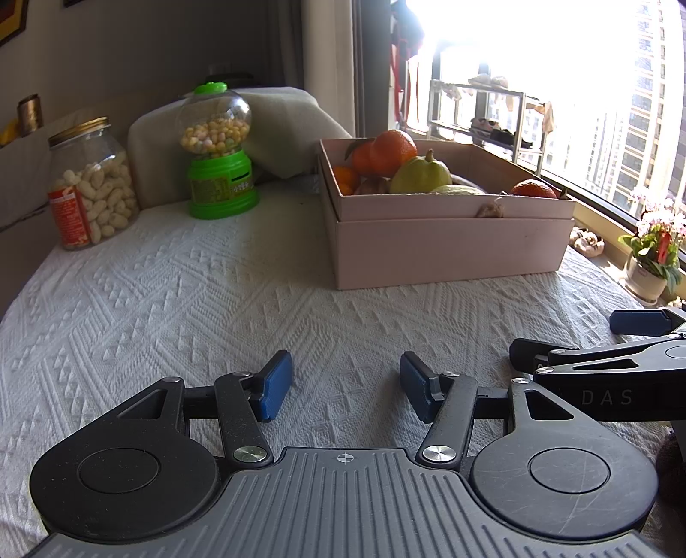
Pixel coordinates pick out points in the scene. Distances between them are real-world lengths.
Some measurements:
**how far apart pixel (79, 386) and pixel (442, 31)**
Close to 3396 mm.

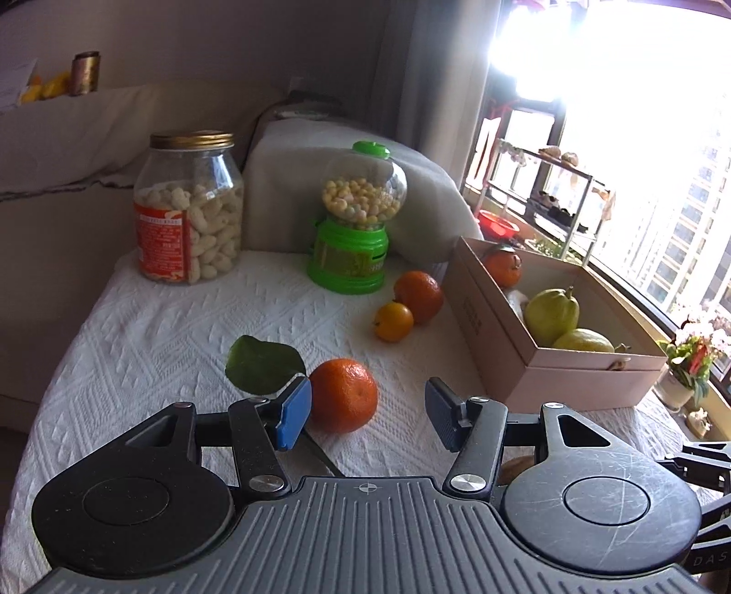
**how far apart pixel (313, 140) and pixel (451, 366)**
Close to 296 mm.

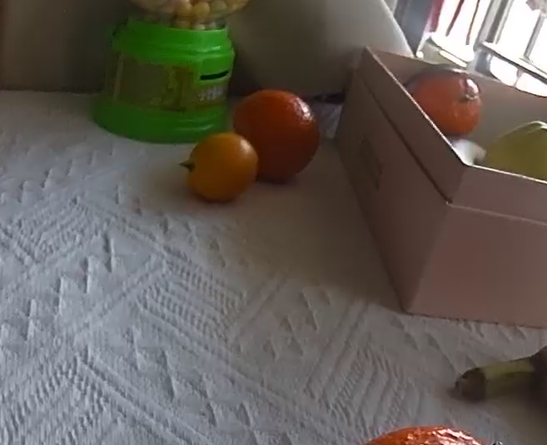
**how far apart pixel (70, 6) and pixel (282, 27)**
Close to 138 mm.

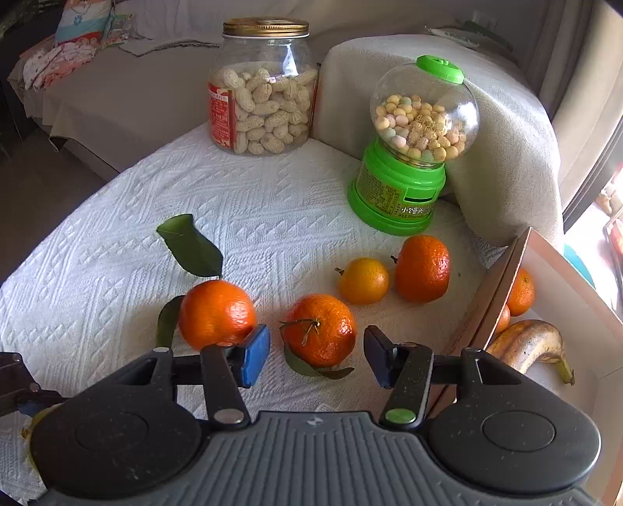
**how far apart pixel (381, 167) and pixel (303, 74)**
Close to 127 mm.

